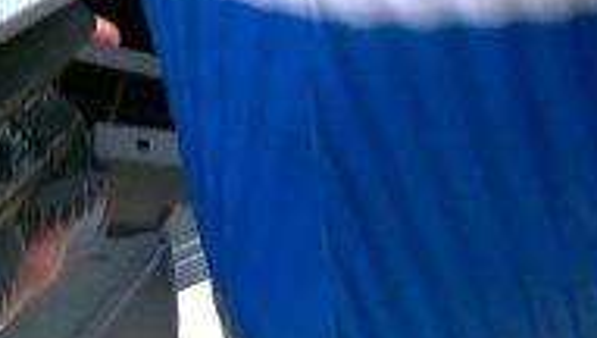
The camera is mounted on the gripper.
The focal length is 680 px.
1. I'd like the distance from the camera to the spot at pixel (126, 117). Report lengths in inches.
The camera is 7.0 in from the spot at pixel (126, 117).
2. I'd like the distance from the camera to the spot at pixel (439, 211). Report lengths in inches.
The camera is 2.5 in from the spot at pixel (439, 211).
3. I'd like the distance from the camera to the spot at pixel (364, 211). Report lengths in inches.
The camera is 2.5 in from the spot at pixel (364, 211).
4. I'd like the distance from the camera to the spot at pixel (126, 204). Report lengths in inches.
The camera is 6.8 in from the spot at pixel (126, 204).
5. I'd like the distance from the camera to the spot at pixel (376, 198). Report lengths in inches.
The camera is 2.5 in from the spot at pixel (376, 198).
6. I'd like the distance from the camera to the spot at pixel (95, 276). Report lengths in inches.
The camera is 3.2 in from the spot at pixel (95, 276).
